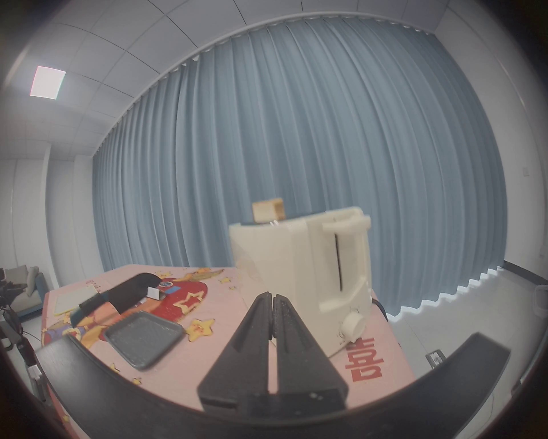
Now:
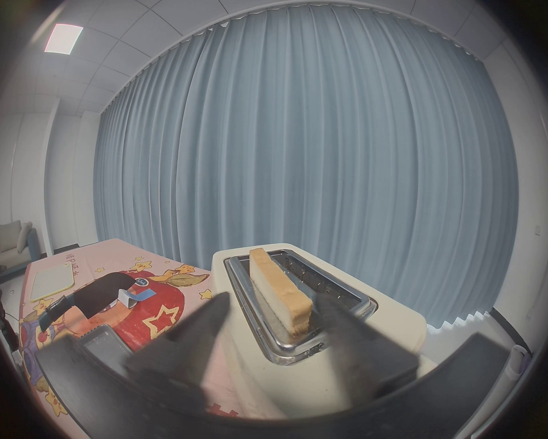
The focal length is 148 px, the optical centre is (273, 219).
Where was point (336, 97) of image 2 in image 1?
[305, 107]
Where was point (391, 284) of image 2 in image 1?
[394, 260]
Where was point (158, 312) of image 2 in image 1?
[186, 297]
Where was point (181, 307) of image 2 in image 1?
[205, 290]
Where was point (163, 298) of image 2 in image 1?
[188, 289]
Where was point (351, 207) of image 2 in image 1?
[337, 198]
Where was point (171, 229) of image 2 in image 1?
[180, 252]
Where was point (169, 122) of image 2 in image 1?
[163, 155]
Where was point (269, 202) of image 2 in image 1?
hidden
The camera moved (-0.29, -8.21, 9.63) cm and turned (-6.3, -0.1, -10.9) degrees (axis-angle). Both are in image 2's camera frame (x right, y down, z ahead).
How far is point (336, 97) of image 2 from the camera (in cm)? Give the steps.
Match in image 1: (305, 107)
Lens distortion: too large to triangulate
Estimated depth: about 67.6 cm
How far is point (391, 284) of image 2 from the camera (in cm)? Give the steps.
Match in image 1: (394, 260)
Lens distortion: too large to triangulate
Estimated depth: about 75.4 cm
